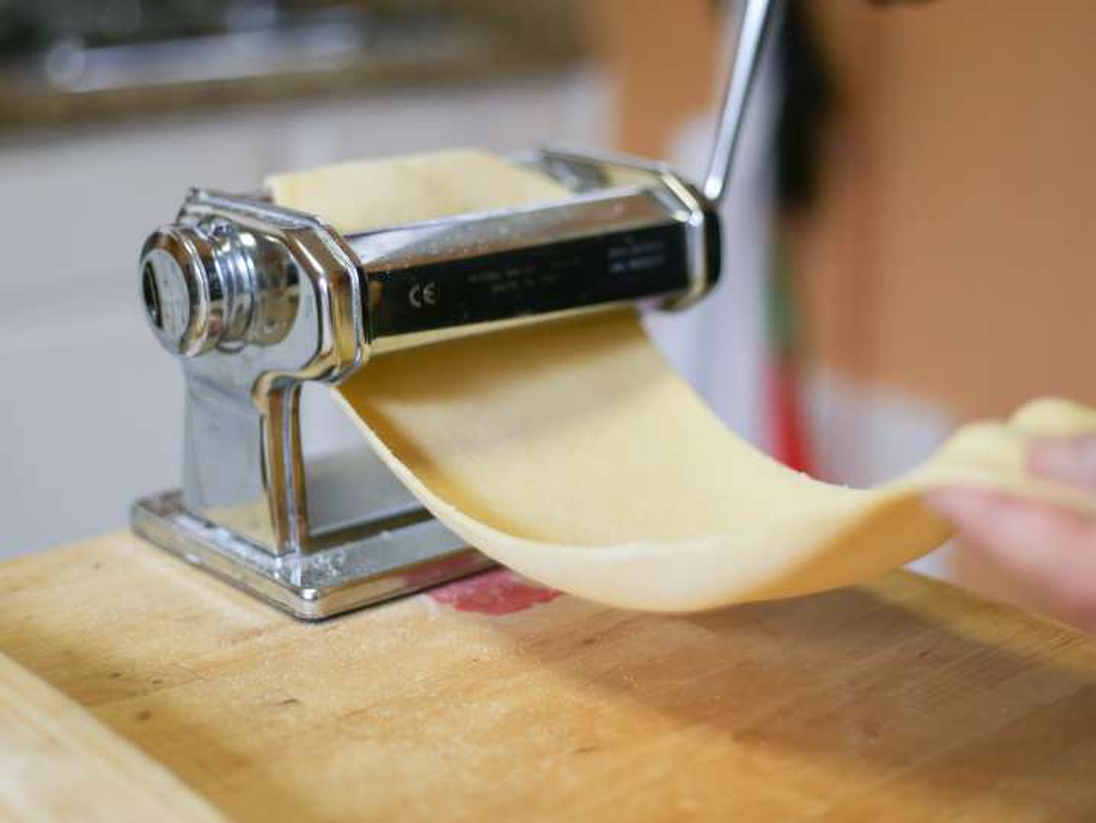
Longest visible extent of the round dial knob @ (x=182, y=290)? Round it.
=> About 5 centimeters, I think.
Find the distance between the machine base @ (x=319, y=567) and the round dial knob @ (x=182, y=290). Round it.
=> 13 centimeters or so.
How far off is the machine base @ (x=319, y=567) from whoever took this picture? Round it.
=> About 99 centimeters.
